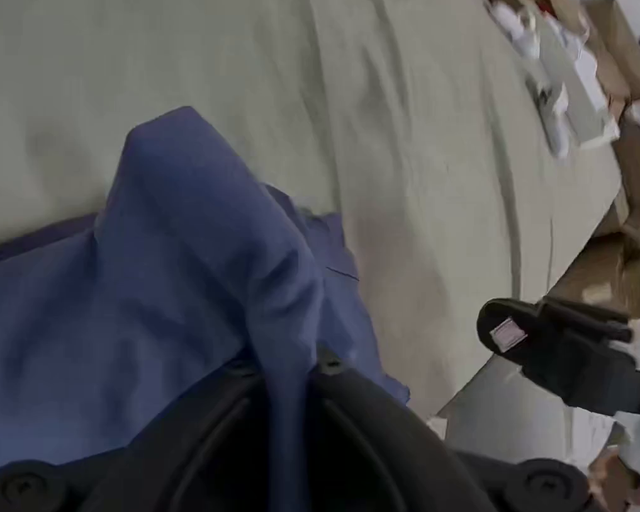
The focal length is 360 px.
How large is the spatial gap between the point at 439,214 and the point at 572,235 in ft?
1.08

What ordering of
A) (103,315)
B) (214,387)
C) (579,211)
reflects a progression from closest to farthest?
(214,387) → (103,315) → (579,211)

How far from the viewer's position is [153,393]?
0.15 meters

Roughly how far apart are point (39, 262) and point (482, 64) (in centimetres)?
51.0

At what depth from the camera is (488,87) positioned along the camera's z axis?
39.3 centimetres

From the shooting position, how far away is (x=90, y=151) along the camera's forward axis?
16.1 cm

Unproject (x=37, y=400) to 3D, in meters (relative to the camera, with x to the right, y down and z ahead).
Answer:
(-0.126, 0.073, 0.123)

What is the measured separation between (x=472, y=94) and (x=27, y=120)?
1.391 feet

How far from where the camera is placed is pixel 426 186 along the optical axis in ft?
0.95

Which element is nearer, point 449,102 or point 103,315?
point 103,315

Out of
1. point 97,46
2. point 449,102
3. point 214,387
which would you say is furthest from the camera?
point 449,102

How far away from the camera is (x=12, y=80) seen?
136mm

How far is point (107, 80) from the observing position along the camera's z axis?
0.552 ft

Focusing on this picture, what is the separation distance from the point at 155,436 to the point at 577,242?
593 millimetres

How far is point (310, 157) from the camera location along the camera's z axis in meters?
0.23

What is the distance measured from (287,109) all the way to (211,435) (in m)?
0.21

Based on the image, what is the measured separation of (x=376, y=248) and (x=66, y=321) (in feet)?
0.64

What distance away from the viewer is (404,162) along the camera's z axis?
280mm

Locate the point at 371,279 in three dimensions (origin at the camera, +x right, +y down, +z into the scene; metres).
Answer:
(0.035, 0.017, 0.244)

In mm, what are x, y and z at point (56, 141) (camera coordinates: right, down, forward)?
(-142, -57, 151)

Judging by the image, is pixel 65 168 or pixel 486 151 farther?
pixel 486 151

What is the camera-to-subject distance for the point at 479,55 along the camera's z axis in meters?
0.41

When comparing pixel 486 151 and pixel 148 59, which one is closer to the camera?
pixel 148 59
